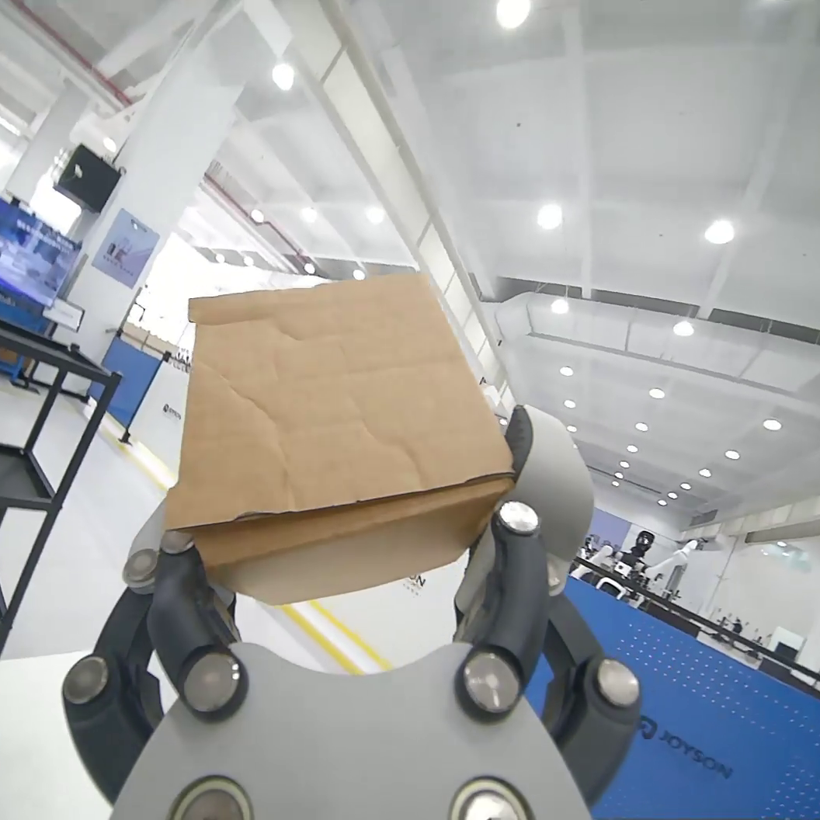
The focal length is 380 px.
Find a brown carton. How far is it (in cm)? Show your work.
Location: (346, 453)
Endpoints: (181, 458), (495, 420)
Span in the image = sqrt((495 - 181)**2 + (458 - 420)**2) = 316 px
True span ~ 8.1 cm
Depth = focal length * true span / span in the image = 380 * 8.1 / 316 = 9.7 cm
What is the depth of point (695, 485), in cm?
575.2
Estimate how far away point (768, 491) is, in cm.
497.5
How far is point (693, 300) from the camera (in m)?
3.171
